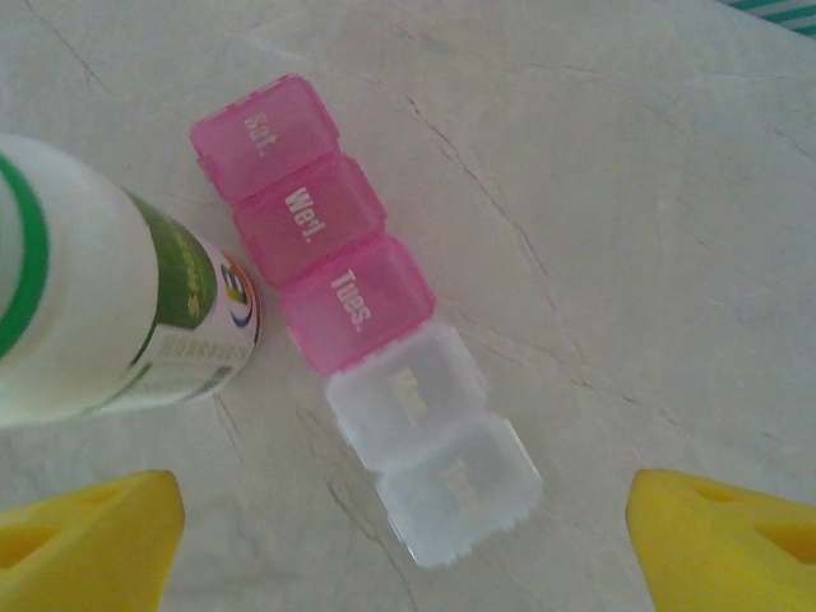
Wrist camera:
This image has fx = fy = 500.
To reach the white bottle, what x, y, z offset in cm should be added to the fingertip position? Axes are the camera's: x right, y down, z forward.
Answer:
(-4.9, -3.4, -0.6)
